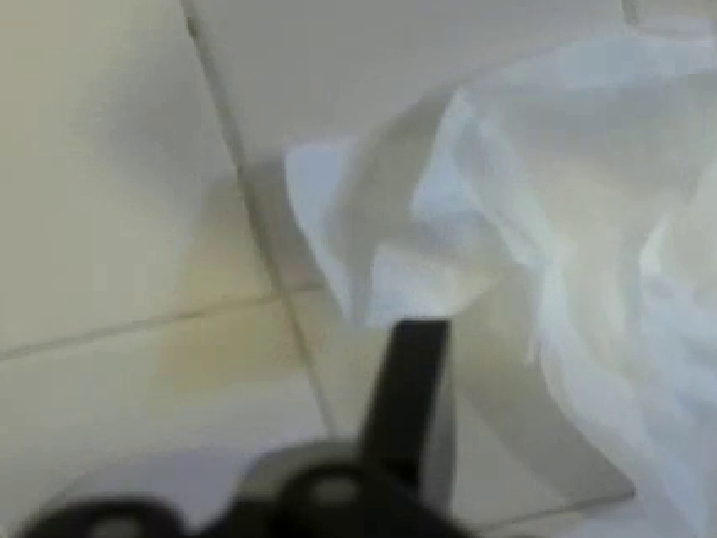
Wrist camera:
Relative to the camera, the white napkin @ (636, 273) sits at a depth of 0.341 m.
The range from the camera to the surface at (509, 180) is 0.343 m.
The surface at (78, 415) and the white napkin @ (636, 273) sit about 0.175 m from each other.
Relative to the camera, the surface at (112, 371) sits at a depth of 0.386 m.
